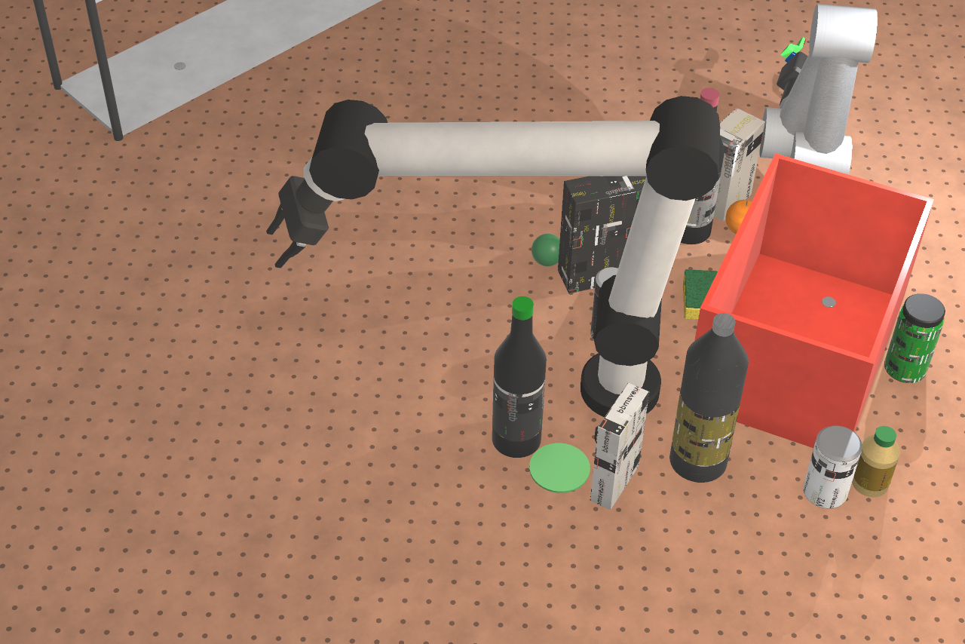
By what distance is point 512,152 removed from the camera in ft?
6.85

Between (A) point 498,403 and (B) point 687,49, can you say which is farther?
(B) point 687,49

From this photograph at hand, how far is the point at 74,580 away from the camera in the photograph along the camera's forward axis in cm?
219.8

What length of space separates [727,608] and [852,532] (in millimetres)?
236

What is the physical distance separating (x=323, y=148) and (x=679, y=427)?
0.66 metres

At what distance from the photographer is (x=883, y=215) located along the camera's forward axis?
249.2 centimetres

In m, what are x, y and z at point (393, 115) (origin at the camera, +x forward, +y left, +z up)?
(2.905, 0.168, 0.388)

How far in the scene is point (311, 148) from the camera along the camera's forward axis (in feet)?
9.31

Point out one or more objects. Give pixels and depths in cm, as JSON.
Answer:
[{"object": "jar", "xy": [914, 338], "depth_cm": 238.8}, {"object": "box", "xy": [595, 226], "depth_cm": 249.5}]

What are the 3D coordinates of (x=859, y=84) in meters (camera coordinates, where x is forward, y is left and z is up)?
(2.986, -0.728, 0.459)

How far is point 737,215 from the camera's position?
8.717 feet

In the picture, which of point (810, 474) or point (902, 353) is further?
point (902, 353)

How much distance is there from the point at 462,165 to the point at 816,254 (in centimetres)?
77.8

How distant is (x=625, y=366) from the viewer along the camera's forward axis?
235.1cm

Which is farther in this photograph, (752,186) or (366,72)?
(366,72)

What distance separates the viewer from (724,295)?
7.884ft

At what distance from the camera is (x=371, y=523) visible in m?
2.27

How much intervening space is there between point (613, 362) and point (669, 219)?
292mm
